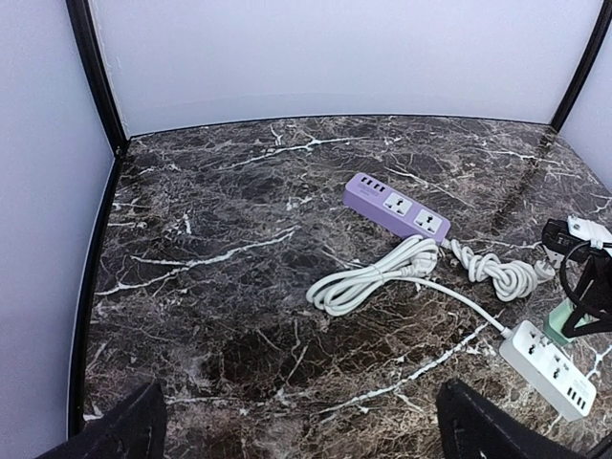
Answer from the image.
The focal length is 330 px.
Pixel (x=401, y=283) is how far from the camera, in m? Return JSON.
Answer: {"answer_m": 0.402}
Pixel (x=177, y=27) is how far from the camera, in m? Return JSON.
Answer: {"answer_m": 0.468}
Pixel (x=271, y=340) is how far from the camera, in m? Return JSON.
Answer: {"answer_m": 0.350}
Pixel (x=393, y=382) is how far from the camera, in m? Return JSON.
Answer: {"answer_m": 0.322}
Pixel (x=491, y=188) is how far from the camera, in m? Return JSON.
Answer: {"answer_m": 0.531}
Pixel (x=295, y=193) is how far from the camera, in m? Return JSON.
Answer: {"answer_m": 0.494}
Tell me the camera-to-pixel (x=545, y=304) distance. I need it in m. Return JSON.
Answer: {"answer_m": 0.380}
